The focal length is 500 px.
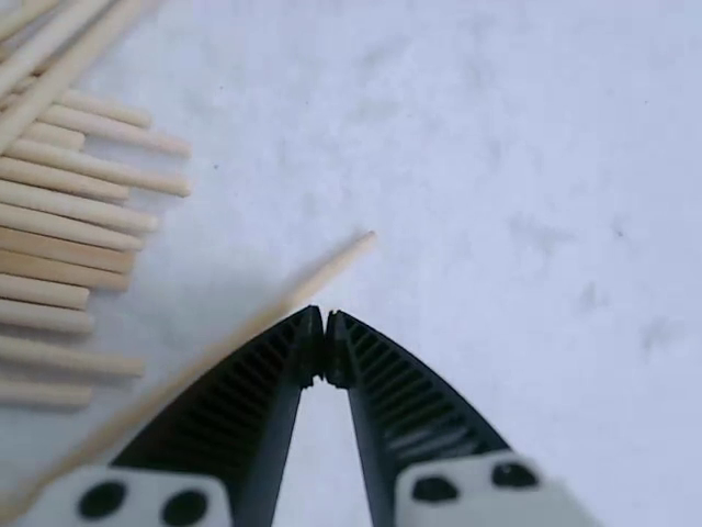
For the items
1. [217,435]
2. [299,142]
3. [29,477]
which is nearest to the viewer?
[217,435]

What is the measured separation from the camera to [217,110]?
5.55 inches

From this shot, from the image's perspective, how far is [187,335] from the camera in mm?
132

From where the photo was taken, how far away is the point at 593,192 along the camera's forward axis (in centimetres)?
17.3

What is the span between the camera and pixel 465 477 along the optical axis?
76 mm

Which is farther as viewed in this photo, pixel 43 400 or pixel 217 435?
pixel 43 400

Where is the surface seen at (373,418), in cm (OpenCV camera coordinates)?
(0.5, 3.0, 9.2)

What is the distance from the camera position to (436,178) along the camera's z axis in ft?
0.518

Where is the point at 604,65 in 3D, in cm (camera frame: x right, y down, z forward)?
(9.4, -6.9, 18.1)

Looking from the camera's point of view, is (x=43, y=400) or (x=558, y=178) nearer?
(x=43, y=400)

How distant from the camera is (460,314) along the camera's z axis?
155 mm

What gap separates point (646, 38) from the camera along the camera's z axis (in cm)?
18.7

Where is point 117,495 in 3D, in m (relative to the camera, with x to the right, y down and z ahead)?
(-0.033, 0.035, 0.074)

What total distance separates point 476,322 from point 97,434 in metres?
0.110

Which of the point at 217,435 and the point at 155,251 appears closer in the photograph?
the point at 217,435

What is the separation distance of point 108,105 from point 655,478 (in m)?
0.204

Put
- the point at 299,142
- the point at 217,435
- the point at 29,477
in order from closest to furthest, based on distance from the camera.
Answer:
the point at 217,435 < the point at 29,477 < the point at 299,142

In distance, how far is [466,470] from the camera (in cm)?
7.8

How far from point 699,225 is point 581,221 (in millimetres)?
51

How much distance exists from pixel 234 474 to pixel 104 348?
0.064 meters

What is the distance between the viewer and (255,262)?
139mm

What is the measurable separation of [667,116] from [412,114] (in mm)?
102

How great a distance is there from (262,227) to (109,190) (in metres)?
0.040
